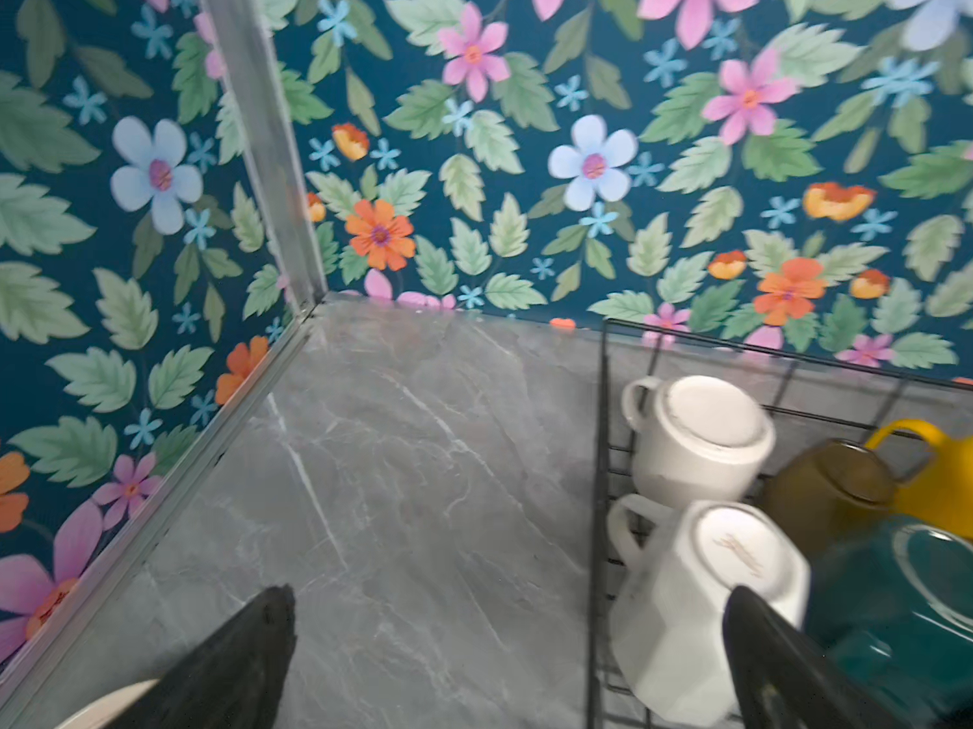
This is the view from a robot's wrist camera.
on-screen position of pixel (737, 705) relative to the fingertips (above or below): below
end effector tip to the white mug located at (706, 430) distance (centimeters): 25.0
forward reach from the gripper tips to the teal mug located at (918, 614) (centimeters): 6.4
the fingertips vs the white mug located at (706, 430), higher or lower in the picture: lower
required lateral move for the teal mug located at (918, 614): right
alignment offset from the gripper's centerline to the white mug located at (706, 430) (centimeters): right: 14.0, then down: 8.7
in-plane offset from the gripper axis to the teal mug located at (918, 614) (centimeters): right: 18.6, then down: 9.4
